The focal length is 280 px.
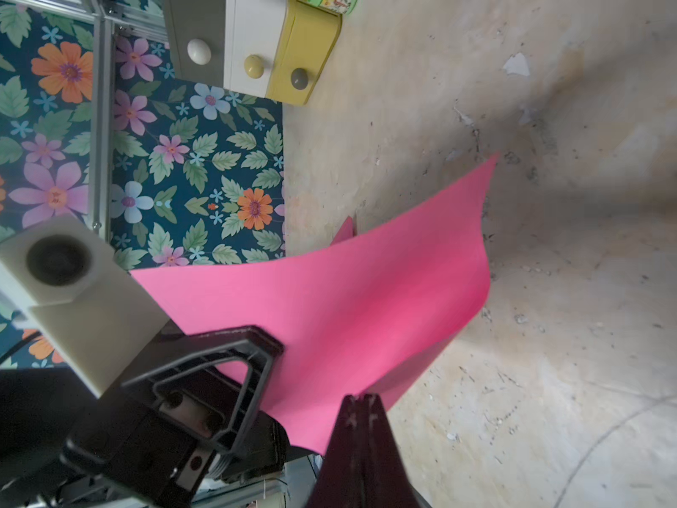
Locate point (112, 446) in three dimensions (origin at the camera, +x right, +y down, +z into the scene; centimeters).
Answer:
(-9.7, 7.7, 13.0)

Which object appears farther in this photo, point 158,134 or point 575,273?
point 158,134

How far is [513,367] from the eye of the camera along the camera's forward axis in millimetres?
165

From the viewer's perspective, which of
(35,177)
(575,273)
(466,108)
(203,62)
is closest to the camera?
(575,273)

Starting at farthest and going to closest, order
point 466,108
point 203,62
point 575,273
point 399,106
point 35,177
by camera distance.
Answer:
1. point 35,177
2. point 203,62
3. point 399,106
4. point 466,108
5. point 575,273

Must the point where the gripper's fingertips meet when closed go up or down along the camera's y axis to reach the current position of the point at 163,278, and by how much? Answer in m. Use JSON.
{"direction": "up", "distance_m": 0.040}

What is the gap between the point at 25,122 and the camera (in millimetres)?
579

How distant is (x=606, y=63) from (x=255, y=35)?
41.1 cm

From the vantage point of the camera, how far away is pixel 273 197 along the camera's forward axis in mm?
793

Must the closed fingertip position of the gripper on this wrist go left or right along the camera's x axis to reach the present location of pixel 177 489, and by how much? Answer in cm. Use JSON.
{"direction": "left", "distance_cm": 8.4}

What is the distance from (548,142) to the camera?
14.3cm

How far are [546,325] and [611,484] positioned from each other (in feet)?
0.218

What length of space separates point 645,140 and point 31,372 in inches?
13.03

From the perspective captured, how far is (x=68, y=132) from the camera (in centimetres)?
60.6

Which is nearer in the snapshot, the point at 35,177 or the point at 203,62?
the point at 203,62

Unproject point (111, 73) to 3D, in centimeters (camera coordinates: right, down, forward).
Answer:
(-47.6, -35.5, 61.9)

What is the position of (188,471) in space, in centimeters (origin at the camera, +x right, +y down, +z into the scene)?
(-7.5, 10.2, 15.0)

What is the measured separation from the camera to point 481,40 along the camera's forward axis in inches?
7.09

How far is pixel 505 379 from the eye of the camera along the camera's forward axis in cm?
17.0

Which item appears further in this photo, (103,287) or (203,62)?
(203,62)

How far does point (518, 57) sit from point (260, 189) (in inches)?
27.51

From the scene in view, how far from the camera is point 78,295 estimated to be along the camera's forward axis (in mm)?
138

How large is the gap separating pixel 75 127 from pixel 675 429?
35.12 inches

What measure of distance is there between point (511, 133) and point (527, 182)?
3.1cm

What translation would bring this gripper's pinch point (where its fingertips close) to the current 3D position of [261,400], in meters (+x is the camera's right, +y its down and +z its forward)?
(-0.040, 0.013, 0.036)

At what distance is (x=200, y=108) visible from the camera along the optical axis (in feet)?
2.355

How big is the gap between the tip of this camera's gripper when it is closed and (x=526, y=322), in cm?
11.8
